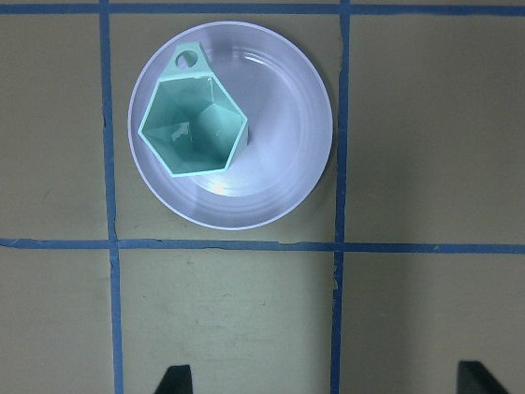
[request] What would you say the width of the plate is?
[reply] roughly 20.5 centimeters
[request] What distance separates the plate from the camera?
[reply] roughly 44.0 centimeters
